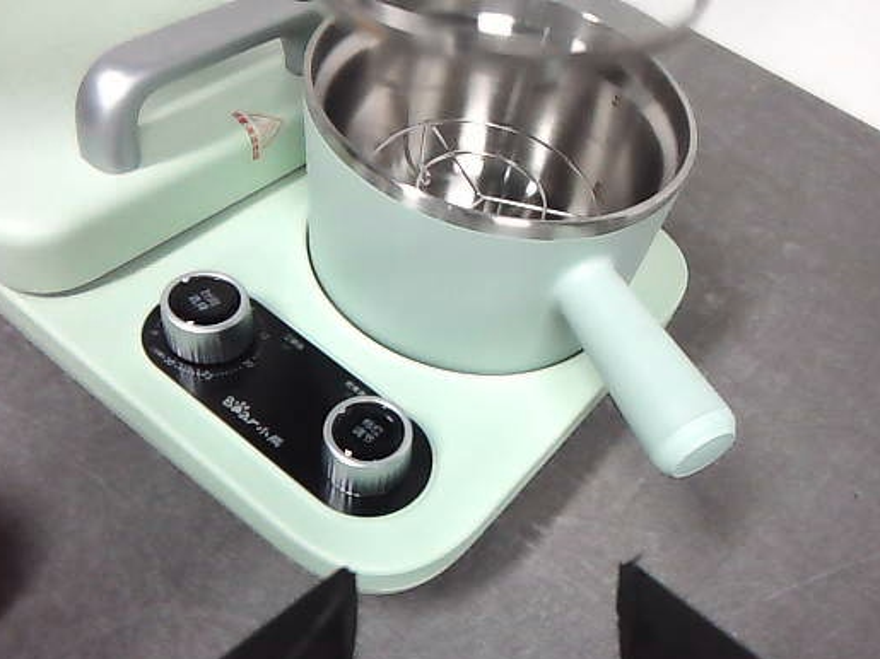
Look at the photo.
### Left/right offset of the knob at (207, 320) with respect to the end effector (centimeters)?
10.7 cm to the left

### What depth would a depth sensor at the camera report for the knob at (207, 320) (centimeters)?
29.7 cm

